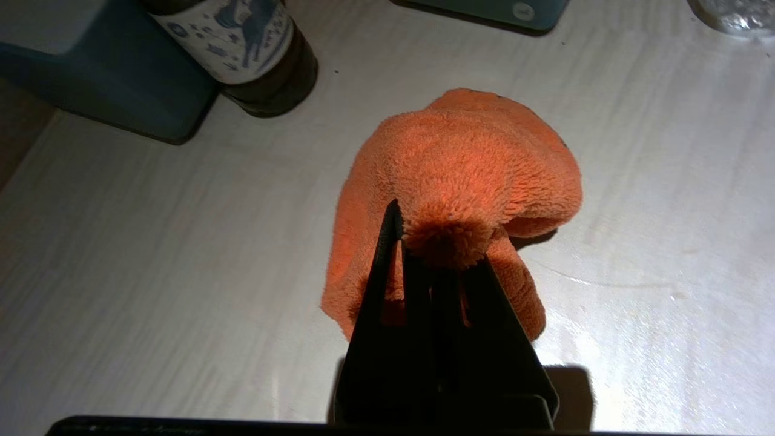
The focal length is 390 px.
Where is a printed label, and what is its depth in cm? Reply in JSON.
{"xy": [232, 32], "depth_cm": 20.5}
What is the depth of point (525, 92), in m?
0.222
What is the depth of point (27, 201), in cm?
29.9
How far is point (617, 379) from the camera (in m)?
0.167
